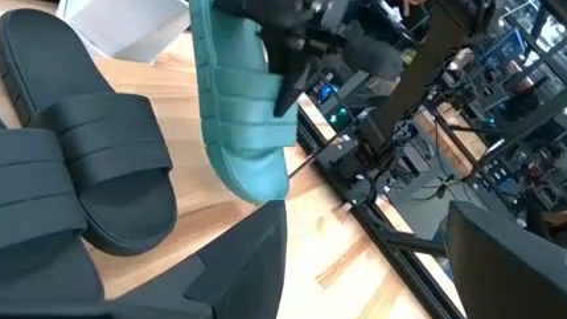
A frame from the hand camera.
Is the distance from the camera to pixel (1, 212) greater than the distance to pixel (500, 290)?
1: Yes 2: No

1: Yes

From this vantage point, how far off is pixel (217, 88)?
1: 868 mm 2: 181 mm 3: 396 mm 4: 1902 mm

3: 396 mm

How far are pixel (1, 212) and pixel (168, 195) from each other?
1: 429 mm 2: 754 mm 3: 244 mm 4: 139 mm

4: 139 mm

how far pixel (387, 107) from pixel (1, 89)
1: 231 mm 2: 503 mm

2: 503 mm

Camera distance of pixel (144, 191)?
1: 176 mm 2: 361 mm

2: 361 mm

